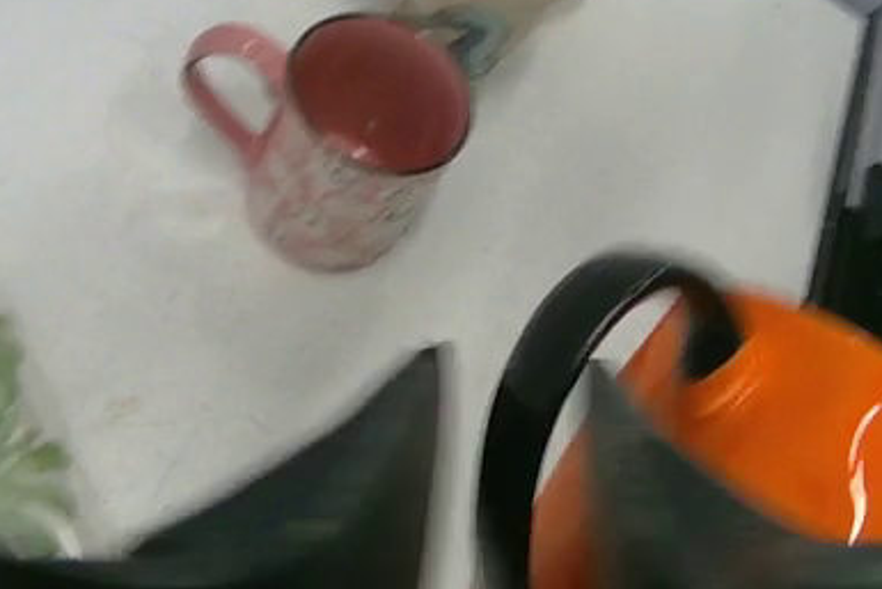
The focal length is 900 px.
Q: Sweeping the pink mug away from the black handle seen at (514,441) means moving it which way in the image, right or left?
A: Left
Q: Under the rule 'ignore the black handle unless it is the nearer of it and the pink mug to the lens', is the black handle ignored?
A: No
Q: If the pink mug were exchanged with the black handle, would the pink mug have to travel leftward in the camera's view?
A: No
Q: Moving at the same steady speed straight from the camera, which could the gripper reach first, the pink mug or the black handle?
A: The black handle
